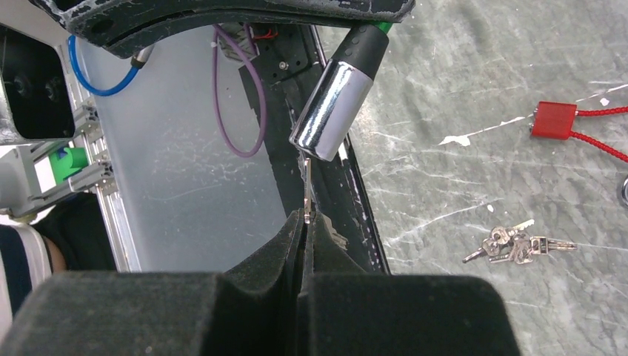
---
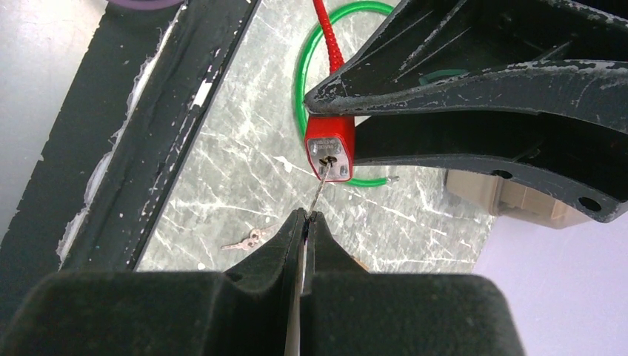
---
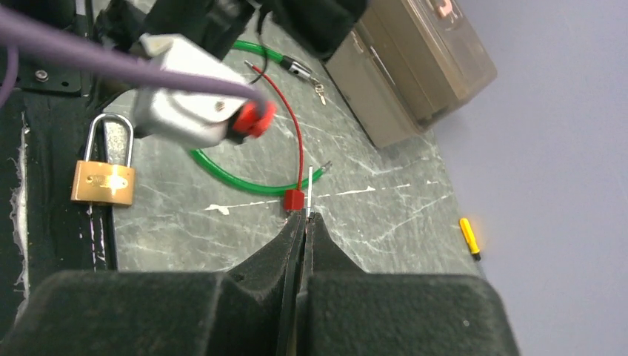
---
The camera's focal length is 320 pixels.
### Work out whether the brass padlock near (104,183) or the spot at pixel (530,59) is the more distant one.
The spot at pixel (530,59).

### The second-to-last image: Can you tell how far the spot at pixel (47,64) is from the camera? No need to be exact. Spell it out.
Two hundred ninety-five millimetres.

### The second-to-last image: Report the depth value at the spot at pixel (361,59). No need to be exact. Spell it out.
One hundred forty-one millimetres.

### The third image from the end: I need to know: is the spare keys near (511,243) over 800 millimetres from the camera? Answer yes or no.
No.

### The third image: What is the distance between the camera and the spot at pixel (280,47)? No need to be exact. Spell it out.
Five hundred ninety-five millimetres.

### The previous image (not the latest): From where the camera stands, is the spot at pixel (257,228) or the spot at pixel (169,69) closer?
The spot at pixel (169,69).

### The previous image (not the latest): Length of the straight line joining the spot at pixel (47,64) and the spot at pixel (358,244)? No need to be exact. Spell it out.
Four hundred seventy-one millimetres.

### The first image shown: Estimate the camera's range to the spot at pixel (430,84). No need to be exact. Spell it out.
Three hundred sixty-nine millimetres.

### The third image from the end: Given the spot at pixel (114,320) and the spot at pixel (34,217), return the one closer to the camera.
The spot at pixel (114,320).

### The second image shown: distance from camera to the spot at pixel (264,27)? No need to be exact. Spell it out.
Three hundred eighty-nine millimetres.

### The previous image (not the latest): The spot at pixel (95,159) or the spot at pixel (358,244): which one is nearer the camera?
The spot at pixel (95,159).

